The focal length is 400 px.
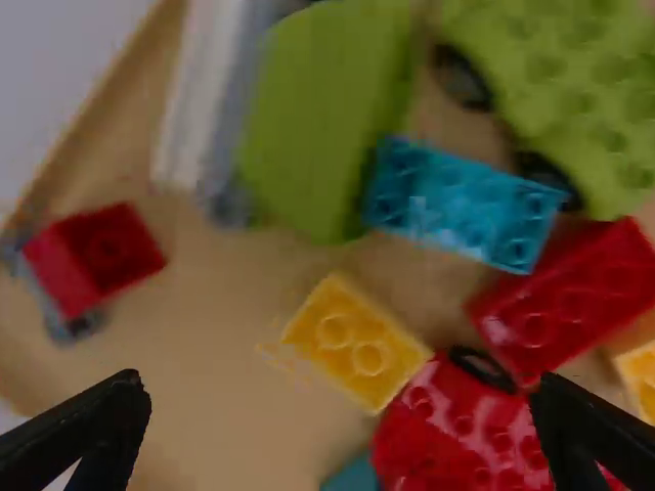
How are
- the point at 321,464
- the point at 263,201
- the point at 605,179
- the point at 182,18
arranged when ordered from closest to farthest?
the point at 263,201 < the point at 605,179 < the point at 182,18 < the point at 321,464

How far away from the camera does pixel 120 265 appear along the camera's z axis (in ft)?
0.498

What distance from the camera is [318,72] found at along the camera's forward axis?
0.310 feet

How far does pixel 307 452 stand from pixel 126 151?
15.2 centimetres

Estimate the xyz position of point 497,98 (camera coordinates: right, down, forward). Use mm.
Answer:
(53, -50, 131)

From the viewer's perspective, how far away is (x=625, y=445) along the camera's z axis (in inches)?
2.57

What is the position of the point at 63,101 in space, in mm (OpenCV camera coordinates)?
(-114, -62, 166)

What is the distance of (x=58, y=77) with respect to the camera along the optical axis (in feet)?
0.540

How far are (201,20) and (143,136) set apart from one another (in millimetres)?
66

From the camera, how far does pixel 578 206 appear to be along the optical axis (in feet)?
0.447

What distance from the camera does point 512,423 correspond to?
14.7cm

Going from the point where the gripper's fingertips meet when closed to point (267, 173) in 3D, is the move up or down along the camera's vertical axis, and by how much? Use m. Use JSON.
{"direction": "up", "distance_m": 0.054}

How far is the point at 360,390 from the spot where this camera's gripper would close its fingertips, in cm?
5.9

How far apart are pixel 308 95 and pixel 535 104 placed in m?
0.082

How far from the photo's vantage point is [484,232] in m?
0.141

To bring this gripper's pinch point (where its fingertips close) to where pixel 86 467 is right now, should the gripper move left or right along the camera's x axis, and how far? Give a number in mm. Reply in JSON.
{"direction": "left", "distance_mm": 51}

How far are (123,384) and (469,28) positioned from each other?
13.9 centimetres

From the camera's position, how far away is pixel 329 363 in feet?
0.493

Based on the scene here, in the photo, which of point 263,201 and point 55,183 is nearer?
point 263,201

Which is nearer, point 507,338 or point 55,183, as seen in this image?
point 507,338

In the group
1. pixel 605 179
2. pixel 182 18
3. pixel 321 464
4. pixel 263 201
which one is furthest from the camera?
pixel 321 464

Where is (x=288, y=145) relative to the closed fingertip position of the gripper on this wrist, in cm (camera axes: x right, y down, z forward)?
(-1.2, -6.0, 0.4)

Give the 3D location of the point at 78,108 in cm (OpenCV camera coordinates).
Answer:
(-10.1, -5.5, 15.5)

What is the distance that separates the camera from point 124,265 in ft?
0.503

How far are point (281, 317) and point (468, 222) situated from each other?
85mm
